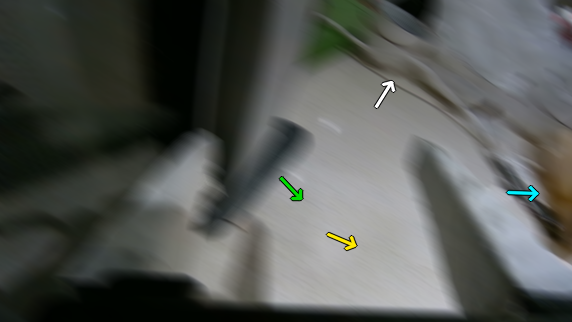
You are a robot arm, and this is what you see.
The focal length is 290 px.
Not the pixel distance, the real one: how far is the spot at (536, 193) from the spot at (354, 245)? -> 31.8 cm
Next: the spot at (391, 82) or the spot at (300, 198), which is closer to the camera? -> the spot at (300, 198)
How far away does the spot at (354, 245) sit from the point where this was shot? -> 26.7 cm
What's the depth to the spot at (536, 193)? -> 39.7 cm
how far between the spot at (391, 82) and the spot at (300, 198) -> 30.1 cm
